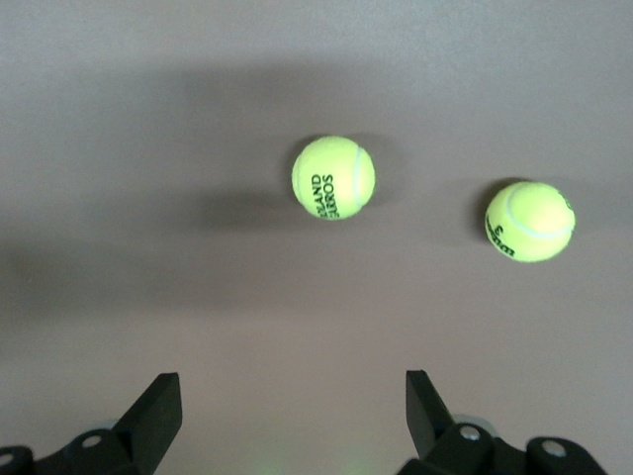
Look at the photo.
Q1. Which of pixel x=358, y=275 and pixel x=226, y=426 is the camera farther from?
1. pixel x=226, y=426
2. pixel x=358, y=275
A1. 1.

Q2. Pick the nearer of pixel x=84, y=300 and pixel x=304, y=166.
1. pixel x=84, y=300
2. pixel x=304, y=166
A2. 2.

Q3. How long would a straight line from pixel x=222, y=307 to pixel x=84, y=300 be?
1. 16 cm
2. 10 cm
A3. 1.

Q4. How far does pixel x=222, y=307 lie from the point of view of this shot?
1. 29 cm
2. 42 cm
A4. 2.

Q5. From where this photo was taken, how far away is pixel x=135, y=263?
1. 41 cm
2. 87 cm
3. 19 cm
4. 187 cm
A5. 1.

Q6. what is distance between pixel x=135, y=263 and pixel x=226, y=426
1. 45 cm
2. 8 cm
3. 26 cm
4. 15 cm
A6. 3.

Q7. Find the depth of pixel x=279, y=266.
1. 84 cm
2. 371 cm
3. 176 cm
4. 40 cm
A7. 4.

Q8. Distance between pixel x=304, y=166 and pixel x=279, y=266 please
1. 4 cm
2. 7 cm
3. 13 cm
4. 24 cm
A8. 3.

